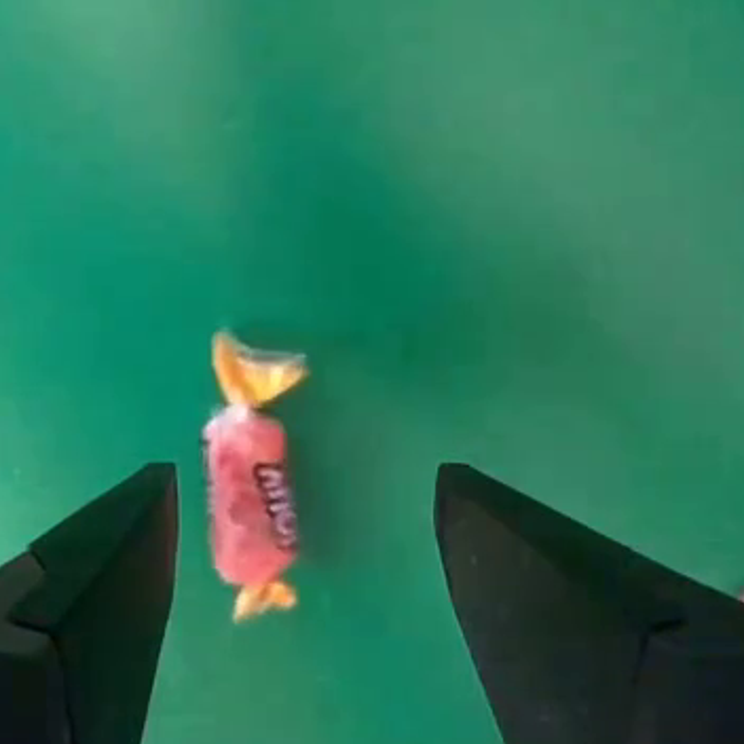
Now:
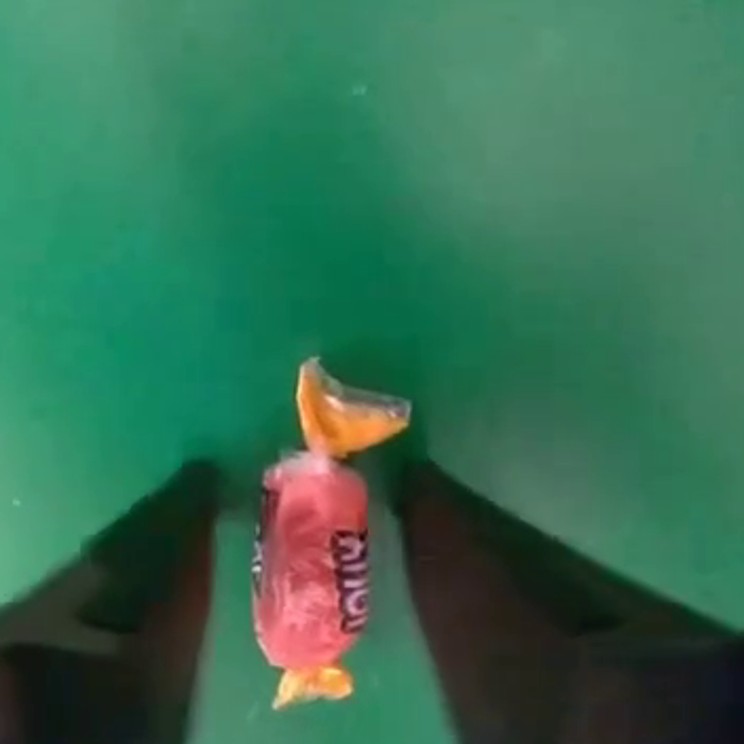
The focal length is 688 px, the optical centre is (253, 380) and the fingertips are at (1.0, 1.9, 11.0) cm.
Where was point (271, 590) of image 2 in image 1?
[216, 522]
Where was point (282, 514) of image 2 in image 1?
[215, 458]
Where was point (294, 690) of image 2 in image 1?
[249, 604]
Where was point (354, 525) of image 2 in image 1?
[270, 458]
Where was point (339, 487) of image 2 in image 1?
[257, 430]
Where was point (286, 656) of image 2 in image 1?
[234, 574]
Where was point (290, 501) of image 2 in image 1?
[220, 446]
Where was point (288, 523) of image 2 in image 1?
[220, 463]
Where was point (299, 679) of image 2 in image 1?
[252, 595]
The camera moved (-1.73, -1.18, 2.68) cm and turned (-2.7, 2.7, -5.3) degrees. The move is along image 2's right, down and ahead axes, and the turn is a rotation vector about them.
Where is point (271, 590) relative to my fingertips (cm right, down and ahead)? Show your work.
Same point in image 1: (216, 522)
Lens distortion: small
Corrected for the turn = (216, 522) rotated by (2.7, -2.7, 5.3) degrees = (172, 484)
Disparity in y = 484 - 590 = -106 px
Pixels from centre = 484 - 380 = 104 px
Depth = (focal length * move down - pixels from centre * move ahead) / disparity = (688 * (-1.18) - 104 * 2.68) / (-106) = (-811.84 - 278.72) / (-106) = -1090.56 / (-106) = 10.3 cm
Right of the camera = (x - centre x) * depth / focal length = (271 - 253) * 10.3 / 688 = 0.3 cm
Down from the camera = (y - centre y) * depth / focal length = (590 - 380) * 10.3 / 688 = 3.1 cm
Offset = (right, down, depth) - fingertips = (0.3, 3.1, 10.3) - (1.0, 1.9, 11.0) = (-0.7, 1.2, -0.7) cm
Is that point where the fingertips would close? yes
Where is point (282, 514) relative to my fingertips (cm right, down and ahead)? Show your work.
Same point in image 1: (215, 458)
Lens distortion: small
Corrected for the turn = (215, 458) rotated by (2.7, -2.7, 5.3) degrees = (177, 420)
Disparity in x = 177 - 282 = -105 px
Pixels from centre = 177 - 253 = -76 px
Depth = (focal length * move right - pixels from centre * move ahead) / disparity = (688 * (-1.73) - (-76) * 2.68) / (-105) = (-1190.24 - (-203.68)) / (-105) = -986.56 / (-105) = 9.4 cm
Right of the camera = (x - centre x) * depth / focal length = (282 - 253) * 9.4 / 688 = 0.4 cm
Down from the camera = (y - centre y) * depth / focal length = (514 - 380) * 9.4 / 688 = 1.8 cm
Offset = (right, down, depth) - fingertips = (0.4, 1.8, 9.4) - (1.0, 1.9, 11.0) = (-0.6, -0.1, -1.6) cm
Is that point where the fingertips would close? yes
